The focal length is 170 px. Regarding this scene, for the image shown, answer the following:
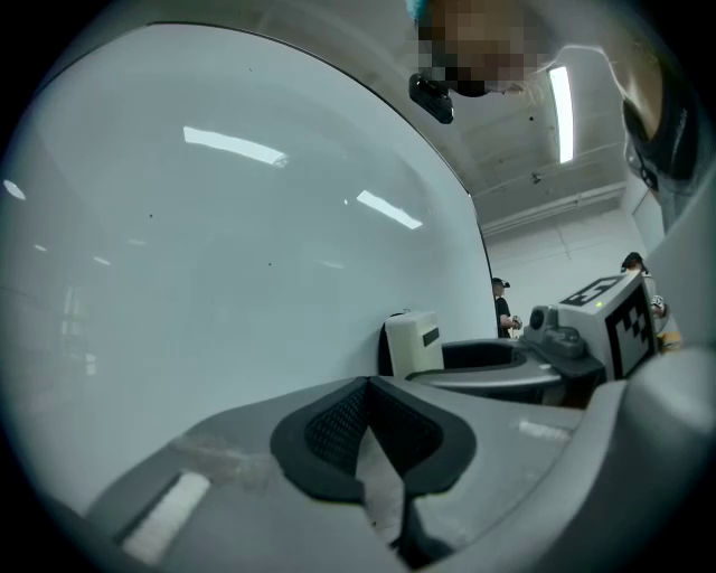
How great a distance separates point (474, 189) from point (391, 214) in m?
3.643

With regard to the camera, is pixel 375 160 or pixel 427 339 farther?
pixel 375 160

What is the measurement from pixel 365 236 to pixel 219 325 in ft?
0.488

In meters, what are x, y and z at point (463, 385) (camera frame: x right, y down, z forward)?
(0.064, 0.061, 0.086)

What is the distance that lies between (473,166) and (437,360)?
3530 mm

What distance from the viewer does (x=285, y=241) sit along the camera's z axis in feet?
0.397

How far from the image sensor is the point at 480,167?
217.5cm

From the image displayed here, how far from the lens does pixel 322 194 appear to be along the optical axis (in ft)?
0.489

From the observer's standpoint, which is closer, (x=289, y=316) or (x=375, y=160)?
(x=289, y=316)

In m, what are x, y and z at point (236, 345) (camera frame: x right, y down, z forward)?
(-0.078, 0.036, 0.089)

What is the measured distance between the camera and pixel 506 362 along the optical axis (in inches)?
4.77

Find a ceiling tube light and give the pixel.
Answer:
[558,100]

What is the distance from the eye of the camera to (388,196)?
0.704ft

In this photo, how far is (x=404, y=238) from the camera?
217 mm

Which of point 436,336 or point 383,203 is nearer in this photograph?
point 436,336

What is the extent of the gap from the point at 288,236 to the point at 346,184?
98 millimetres

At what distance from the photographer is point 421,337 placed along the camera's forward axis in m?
0.119

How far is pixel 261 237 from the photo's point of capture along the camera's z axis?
0.110 metres
